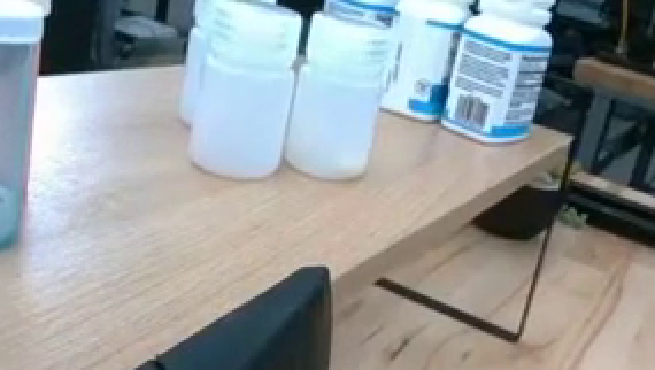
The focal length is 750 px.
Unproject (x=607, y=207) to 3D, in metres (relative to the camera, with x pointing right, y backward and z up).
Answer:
(0.302, -0.769, -0.025)

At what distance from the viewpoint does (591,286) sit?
1.987 feet

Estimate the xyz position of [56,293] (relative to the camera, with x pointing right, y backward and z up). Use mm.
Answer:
(-63, -189, -26)

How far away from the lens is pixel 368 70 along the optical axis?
0.284 metres

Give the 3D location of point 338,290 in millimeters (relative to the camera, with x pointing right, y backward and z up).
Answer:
(4, -224, -31)

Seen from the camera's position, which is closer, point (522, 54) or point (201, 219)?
point (201, 219)

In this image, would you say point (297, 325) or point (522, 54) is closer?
point (297, 325)

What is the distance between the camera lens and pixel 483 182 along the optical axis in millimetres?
331

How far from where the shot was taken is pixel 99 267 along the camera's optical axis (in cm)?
20.4

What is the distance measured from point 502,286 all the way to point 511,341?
0.083 m

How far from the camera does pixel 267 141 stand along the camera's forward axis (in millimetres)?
278

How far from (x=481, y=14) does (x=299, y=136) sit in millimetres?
152

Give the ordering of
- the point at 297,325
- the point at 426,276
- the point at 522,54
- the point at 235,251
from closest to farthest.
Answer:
1. the point at 297,325
2. the point at 235,251
3. the point at 522,54
4. the point at 426,276

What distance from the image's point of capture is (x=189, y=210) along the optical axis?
0.246 metres

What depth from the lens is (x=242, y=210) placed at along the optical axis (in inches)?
9.97

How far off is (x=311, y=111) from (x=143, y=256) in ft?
0.324

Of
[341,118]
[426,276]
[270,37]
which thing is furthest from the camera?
[426,276]

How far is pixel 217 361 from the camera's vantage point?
77mm

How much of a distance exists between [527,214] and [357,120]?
1.351ft

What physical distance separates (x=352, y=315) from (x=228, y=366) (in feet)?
1.409

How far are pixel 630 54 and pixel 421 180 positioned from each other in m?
2.233

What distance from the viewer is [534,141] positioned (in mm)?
419

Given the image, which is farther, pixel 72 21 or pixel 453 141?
pixel 72 21
